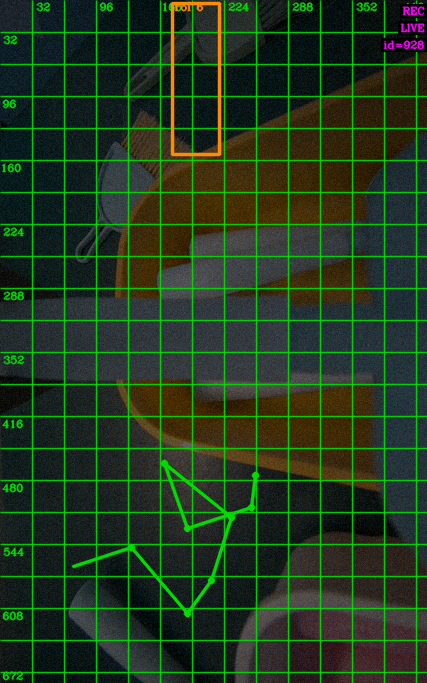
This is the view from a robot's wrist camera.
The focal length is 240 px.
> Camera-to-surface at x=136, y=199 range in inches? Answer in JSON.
{"estimate_in": 9.8}
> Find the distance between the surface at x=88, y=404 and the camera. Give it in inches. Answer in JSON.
{"estimate_in": 10.3}
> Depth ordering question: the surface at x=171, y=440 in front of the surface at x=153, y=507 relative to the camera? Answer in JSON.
{"estimate": true}
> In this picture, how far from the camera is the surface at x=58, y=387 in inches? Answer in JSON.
{"estimate_in": 11.4}
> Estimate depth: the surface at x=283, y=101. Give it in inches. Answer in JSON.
{"estimate_in": 7.4}
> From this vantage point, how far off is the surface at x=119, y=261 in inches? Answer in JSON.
{"estimate_in": 6.5}
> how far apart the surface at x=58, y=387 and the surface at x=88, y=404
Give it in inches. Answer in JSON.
{"estimate_in": 2.2}
